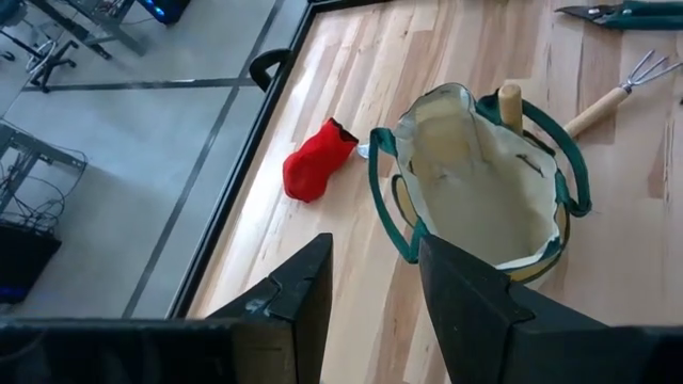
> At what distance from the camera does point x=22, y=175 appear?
2.39 meters
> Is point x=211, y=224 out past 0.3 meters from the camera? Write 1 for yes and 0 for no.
1
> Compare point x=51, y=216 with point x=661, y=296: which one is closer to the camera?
point x=661, y=296
